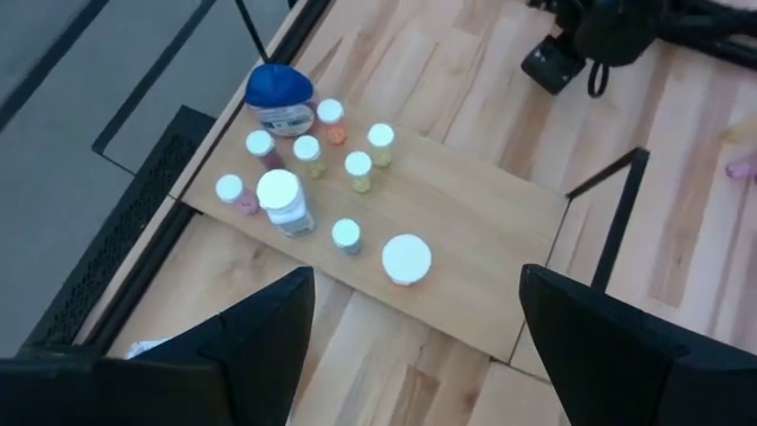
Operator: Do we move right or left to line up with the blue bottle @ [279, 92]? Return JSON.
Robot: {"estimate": "left"}
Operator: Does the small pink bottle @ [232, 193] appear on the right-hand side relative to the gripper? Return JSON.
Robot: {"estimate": false}
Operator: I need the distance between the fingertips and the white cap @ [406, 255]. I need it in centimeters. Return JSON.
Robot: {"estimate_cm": 24.5}
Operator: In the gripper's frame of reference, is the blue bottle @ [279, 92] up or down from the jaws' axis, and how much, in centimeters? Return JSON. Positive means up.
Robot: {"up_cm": 4.1}
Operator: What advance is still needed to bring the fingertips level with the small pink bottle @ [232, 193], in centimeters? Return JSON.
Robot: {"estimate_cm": 26.5}
